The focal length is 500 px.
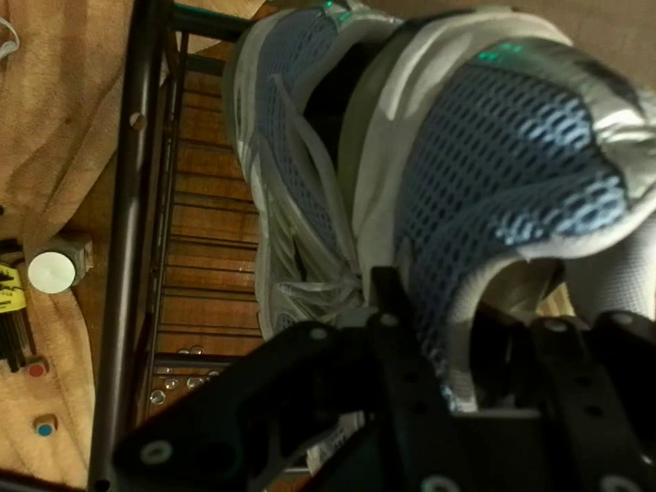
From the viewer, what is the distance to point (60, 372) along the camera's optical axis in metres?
0.593

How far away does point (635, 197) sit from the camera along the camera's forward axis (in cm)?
10.8

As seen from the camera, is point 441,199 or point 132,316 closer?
point 441,199

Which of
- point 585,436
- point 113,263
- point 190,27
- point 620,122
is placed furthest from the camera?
point 190,27

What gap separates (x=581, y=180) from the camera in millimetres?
111

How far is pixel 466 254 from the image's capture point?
12.4 cm

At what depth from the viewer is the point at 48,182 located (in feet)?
1.793

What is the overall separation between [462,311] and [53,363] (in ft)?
1.968

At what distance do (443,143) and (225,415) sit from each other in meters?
0.088

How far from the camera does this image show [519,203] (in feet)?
0.381

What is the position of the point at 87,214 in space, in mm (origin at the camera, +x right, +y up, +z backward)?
(-278, 36, -572)

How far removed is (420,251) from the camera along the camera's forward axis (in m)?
0.138

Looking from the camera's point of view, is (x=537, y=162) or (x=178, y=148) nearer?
(x=537, y=162)

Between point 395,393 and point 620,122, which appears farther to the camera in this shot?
point 620,122

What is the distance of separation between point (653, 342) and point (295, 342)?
0.272ft

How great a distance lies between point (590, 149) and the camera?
11.3 centimetres

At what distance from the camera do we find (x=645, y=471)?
7.3 cm

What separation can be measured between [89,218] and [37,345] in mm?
165

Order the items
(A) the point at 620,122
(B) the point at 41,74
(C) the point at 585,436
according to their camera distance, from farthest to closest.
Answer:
1. (B) the point at 41,74
2. (A) the point at 620,122
3. (C) the point at 585,436

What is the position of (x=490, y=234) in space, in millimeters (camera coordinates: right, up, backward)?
(38, 3, -119)

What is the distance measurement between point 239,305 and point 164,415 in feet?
1.828

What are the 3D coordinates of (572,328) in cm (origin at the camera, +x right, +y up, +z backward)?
(6.0, -2.0, -12.6)

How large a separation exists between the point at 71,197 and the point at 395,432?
559mm
